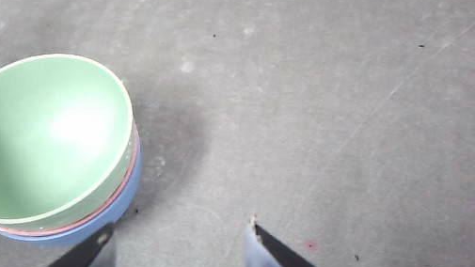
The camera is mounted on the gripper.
**Question:** Are my finger tips less than 0.5 m off from the green bowl near x=38, y=138? True or false?
**Answer:** true

